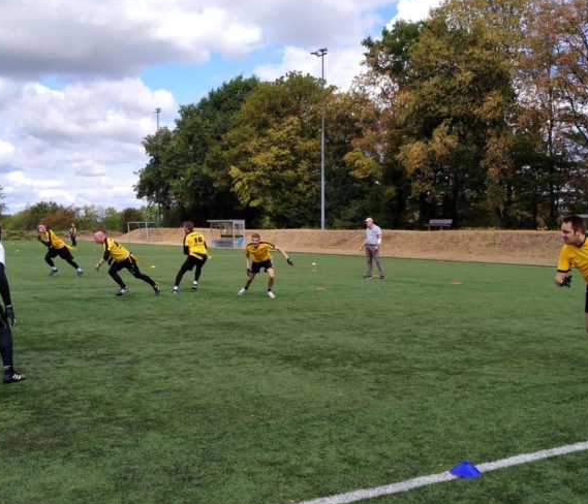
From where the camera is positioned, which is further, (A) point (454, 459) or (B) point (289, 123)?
(B) point (289, 123)

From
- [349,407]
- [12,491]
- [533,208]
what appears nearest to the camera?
[12,491]

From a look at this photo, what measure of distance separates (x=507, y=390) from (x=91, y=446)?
399 centimetres

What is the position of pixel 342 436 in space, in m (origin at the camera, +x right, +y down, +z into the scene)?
(0.39, 1.46, 5.18)

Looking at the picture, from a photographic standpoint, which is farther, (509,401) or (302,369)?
(302,369)

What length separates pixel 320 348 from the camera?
8969mm

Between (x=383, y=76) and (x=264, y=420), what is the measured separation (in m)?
47.3

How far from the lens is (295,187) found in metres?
60.2

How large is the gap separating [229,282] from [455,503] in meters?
16.0

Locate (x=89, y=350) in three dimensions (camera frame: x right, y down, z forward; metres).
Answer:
(-2.75, 1.33, 8.91)

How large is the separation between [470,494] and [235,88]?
73.6 m

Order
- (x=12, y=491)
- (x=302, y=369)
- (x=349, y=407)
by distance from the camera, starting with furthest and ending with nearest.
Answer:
1. (x=302, y=369)
2. (x=349, y=407)
3. (x=12, y=491)

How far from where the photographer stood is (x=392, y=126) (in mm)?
48148

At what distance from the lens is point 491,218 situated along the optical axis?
163 feet

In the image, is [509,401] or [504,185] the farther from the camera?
[504,185]

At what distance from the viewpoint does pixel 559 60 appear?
36253mm

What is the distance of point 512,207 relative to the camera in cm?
4596

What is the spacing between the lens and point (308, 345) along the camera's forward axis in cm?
921

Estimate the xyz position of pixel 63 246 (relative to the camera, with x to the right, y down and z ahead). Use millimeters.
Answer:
(-7460, -183, 21589)

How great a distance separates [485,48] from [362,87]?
12450 mm

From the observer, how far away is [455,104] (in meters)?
41.6

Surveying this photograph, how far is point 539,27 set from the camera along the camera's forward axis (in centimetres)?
3651

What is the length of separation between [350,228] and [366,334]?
45.6 m
